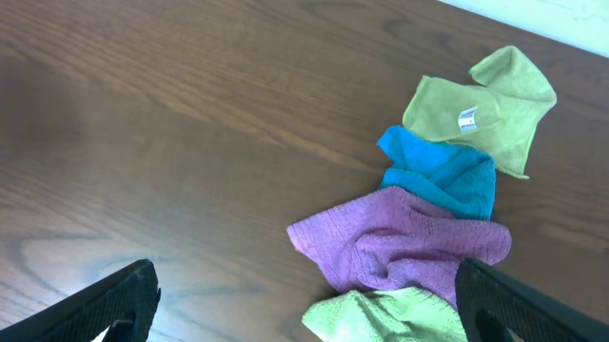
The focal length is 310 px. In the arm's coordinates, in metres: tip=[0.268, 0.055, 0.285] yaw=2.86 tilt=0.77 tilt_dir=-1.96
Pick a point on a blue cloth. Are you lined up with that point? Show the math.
Blue cloth: at (442, 171)
Spot straight below the gripper: (277, 277)
Error right in the picture: about 0.216 m
Error up in the picture: about 0.135 m
Picture right, in the arm's axes = (cos(yaw), sin(yaw)) = (cos(2.86), sin(2.86)) = (-0.961, 0.278)
Picture up, in the arm's axes = (-sin(yaw), cos(yaw)) = (-0.278, -0.961)
Move = error right * picture right + error up * picture up = 0.216 * (-0.961, 0.278) + 0.135 * (-0.278, -0.961) = (-0.245, -0.070) m
Target = tip + move = (0.268, 0.055) + (-0.245, -0.070) = (0.023, -0.015) m
Distance to move = sqrt((-0.245)^2 + (-0.070)^2) = 0.255 m
Lined up (within 0.02 m)? 0.255 >= 0.02, so no
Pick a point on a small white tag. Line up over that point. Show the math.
Small white tag: at (466, 122)
Spot straight below the gripper: (277, 277)
Error right in the picture: about 0.248 m
Error up in the picture: about 0.200 m
Picture right, in the arm's axes = (cos(yaw), sin(yaw)) = (cos(2.86), sin(2.86)) = (-0.961, 0.278)
Picture up, in the arm's axes = (-sin(yaw), cos(yaw)) = (-0.278, -0.961)
Move = error right * picture right + error up * picture up = 0.248 * (-0.961, 0.278) + 0.200 * (-0.278, -0.961) = (-0.294, -0.123) m
Target = tip + move = (0.268, 0.055) + (-0.294, -0.123) = (-0.026, -0.068) m
Distance to move = sqrt((-0.294)^2 + (-0.123)^2) = 0.319 m
Lined up already (within 0.02 m)? 0.319 >= 0.02, so no
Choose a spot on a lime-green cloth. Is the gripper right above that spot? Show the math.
Lime-green cloth: at (512, 100)
Spot straight below the gripper: (277, 277)
Error right in the picture: about 0.308 m
Error up in the picture: about 0.228 m
Picture right, in the arm's axes = (cos(yaw), sin(yaw)) = (cos(2.86), sin(2.86)) = (-0.961, 0.278)
Picture up, in the arm's axes = (-sin(yaw), cos(yaw)) = (-0.278, -0.961)
Move = error right * picture right + error up * picture up = 0.308 * (-0.961, 0.278) + 0.228 * (-0.278, -0.961) = (-0.359, -0.133) m
Target = tip + move = (0.268, 0.055) + (-0.359, -0.133) = (-0.091, -0.078) m
Distance to move = sqrt((-0.359)^2 + (-0.133)^2) = 0.383 m
Lined up (within 0.02 m)? 0.383 >= 0.02, so no
